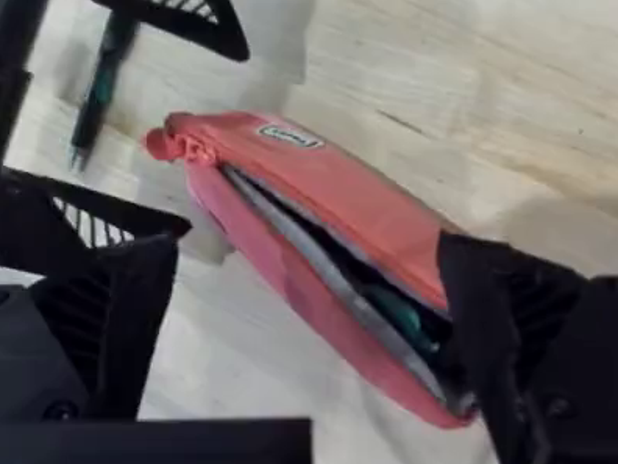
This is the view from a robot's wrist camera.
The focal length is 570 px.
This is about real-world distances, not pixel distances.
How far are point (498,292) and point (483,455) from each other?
about 0.228 m
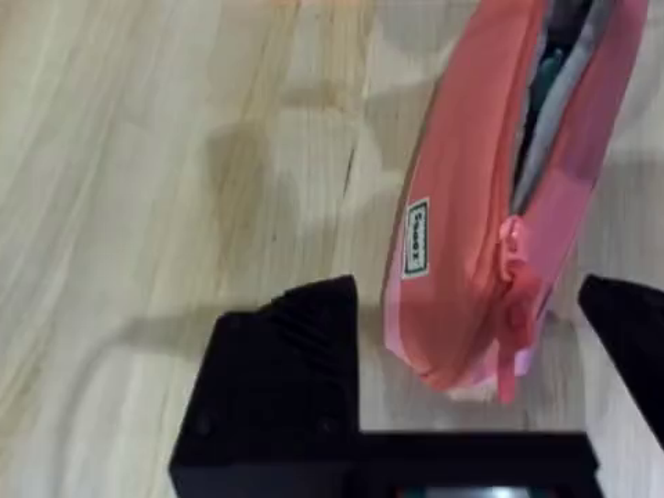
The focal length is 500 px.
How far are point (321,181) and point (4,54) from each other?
about 0.198 m
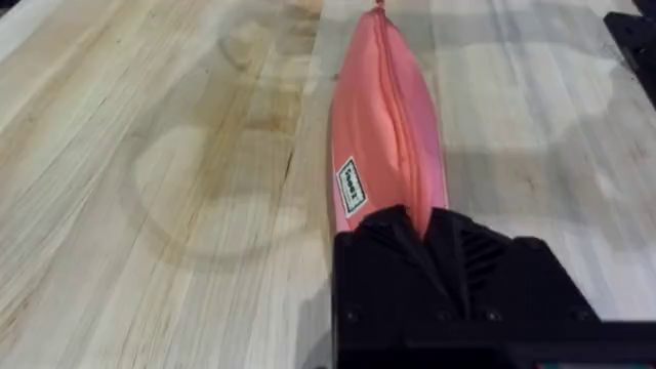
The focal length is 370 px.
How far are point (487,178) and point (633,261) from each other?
about 0.125 m
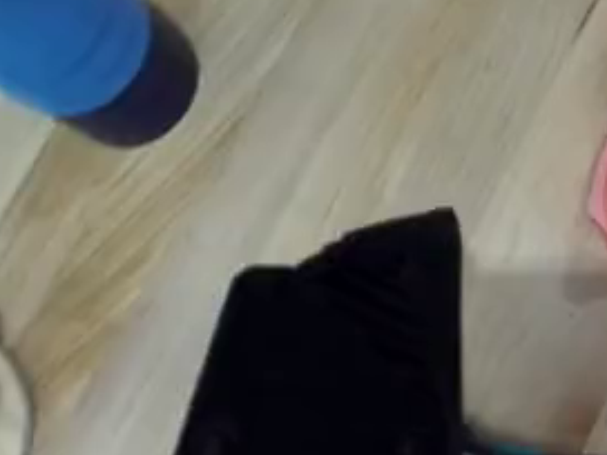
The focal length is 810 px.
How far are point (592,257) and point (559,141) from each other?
about 0.061 m
